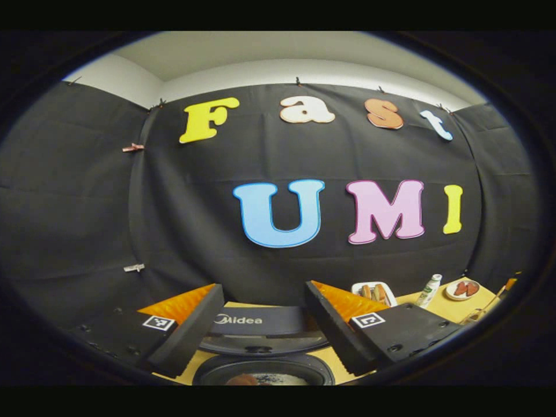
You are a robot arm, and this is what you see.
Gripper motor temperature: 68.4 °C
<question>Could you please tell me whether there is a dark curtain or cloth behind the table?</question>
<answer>Yes, there is.</answer>
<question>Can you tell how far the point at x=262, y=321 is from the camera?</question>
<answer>12.4 cm</answer>
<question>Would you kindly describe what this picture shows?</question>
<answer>A fisheye view from a gripper with two dark jaws shows a table with an appliance, plates of food and a bottle, in front of a black cloth decorated with large colourful letters.</answer>
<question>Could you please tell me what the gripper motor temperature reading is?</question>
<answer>It is 68.4 °C.</answer>
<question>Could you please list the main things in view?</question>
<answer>Gripper jaws, black cloth, colourful letters, clips, an appliance, plates of food, a bottle and a table.</answer>
